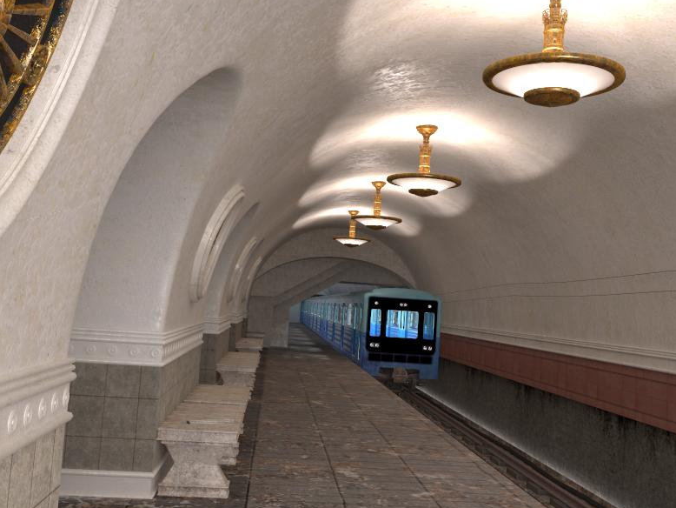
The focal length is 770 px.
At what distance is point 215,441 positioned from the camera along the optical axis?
592cm

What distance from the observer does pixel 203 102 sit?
5.05 meters

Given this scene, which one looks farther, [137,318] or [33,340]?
[137,318]

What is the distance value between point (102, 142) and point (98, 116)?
171mm

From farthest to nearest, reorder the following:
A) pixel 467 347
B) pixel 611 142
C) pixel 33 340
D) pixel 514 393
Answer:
1. pixel 467 347
2. pixel 514 393
3. pixel 611 142
4. pixel 33 340

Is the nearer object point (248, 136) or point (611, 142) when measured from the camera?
point (248, 136)

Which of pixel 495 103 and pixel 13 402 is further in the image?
pixel 495 103

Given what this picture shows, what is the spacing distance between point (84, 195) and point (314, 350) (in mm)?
23428

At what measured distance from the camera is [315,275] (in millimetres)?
25855

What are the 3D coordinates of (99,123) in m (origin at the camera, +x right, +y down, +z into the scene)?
(-0.85, -0.47, 2.76)

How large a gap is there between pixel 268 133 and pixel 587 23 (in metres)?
2.89

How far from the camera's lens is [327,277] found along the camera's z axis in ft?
86.1

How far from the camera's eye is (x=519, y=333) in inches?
584

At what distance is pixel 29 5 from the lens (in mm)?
1843

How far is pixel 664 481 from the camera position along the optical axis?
937cm

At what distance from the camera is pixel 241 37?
4020 millimetres

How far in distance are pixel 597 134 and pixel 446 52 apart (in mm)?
2319

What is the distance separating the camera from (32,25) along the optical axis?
211 centimetres

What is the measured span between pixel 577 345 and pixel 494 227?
3.10 m

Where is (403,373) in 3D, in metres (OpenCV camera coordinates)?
(1.78, 3.23, 20.91)

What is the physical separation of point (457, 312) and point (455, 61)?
12939mm

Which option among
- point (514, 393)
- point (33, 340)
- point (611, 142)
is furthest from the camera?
point (514, 393)

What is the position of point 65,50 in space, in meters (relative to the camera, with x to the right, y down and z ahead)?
(-0.73, -0.54, 2.06)
